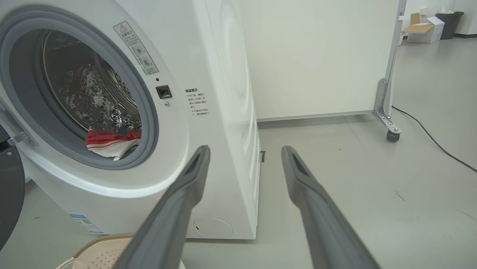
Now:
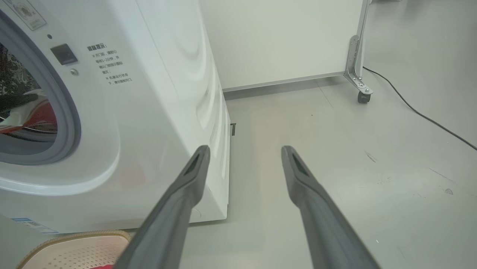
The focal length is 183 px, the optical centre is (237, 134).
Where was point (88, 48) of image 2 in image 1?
[186, 90]
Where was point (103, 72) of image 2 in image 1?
[191, 107]
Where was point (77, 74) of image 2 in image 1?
[169, 105]
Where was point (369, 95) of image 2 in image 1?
[398, 134]
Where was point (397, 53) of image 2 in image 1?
[428, 94]
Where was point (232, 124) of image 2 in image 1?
[262, 151]
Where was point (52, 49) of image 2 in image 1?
[156, 88]
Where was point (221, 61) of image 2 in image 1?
[256, 95]
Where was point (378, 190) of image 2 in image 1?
[407, 229]
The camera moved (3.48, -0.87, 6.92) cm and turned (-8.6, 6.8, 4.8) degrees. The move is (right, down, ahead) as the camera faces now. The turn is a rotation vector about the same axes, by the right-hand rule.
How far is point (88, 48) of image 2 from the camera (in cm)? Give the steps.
In image 1: (186, 90)
Lens distortion: too large to triangulate
Depth ≈ 17.3 cm
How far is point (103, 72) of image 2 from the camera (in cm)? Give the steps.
In image 1: (191, 107)
Lens distortion: small
Without the rotation = (191, 107) rotated by (8.6, -6.8, -4.8) degrees = (162, 82)
Shift in x = 162 - 103 = 59 px
Pixels from centre = 162 - 237 = -75 px
Depth = (focal length · move right - pixels from centre · move ahead) / shift = (183 · 3.48 - (-75) · 6.92) / 59 = (636.84 - (-519)) / 59 = 1155.84 / 59 = 19.6 cm
